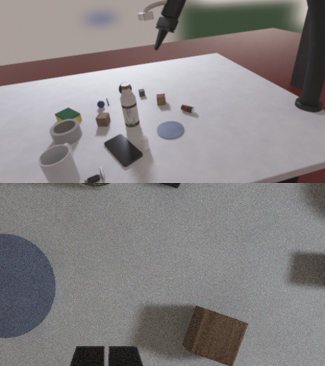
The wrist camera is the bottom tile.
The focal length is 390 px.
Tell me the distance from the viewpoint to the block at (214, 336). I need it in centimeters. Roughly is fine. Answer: roughly 34 cm
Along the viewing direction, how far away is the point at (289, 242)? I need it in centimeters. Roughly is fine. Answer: roughly 39 cm
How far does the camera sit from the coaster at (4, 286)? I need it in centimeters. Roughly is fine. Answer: roughly 35 cm
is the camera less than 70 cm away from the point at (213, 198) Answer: yes
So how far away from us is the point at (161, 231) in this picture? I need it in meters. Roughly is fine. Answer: roughly 0.37 m
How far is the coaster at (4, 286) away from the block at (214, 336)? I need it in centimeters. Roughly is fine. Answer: roughly 20 cm
